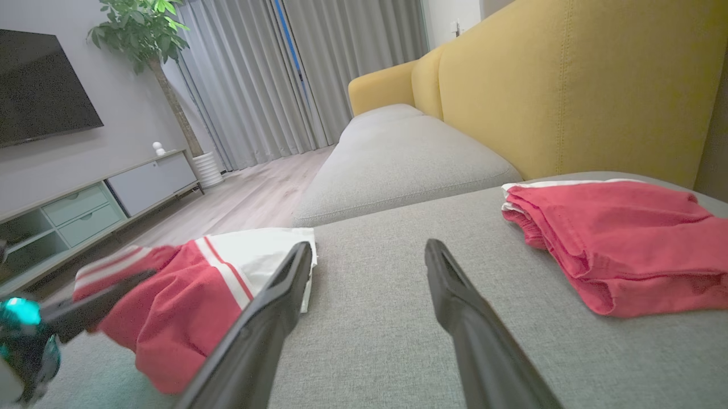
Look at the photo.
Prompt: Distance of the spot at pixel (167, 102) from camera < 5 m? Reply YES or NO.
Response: YES

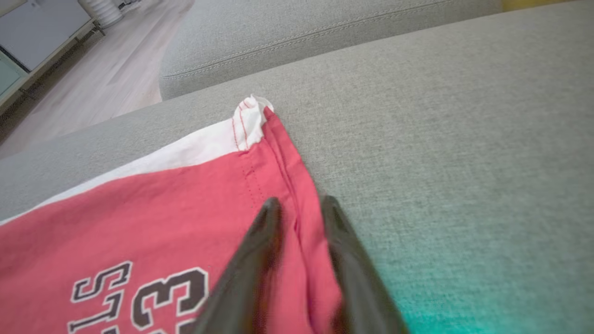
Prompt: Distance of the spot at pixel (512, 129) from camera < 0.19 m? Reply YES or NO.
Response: YES

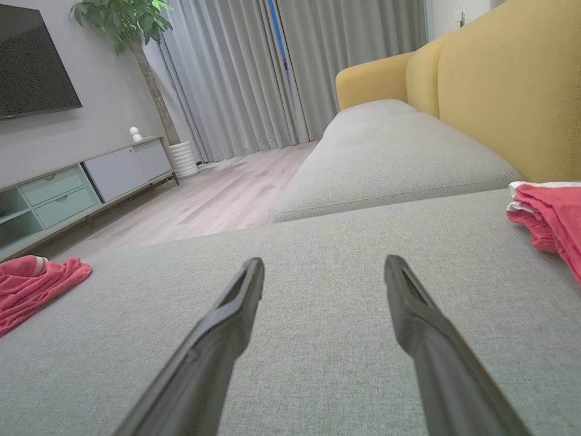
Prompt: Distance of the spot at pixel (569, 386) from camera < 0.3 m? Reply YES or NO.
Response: YES

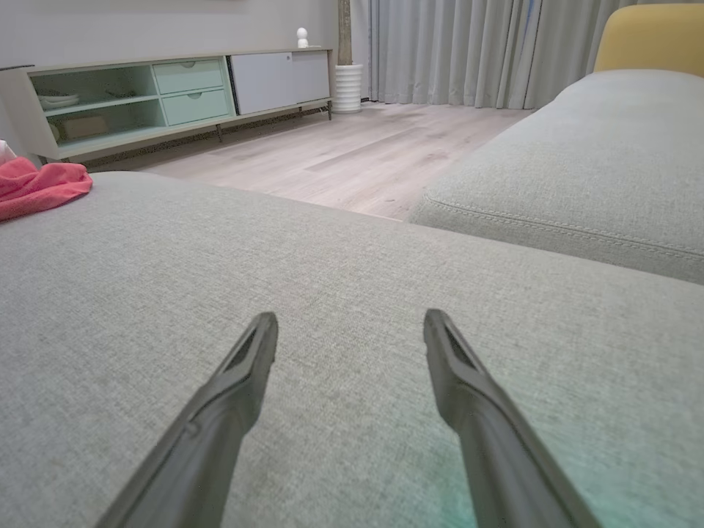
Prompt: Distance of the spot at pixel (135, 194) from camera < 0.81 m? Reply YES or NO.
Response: YES

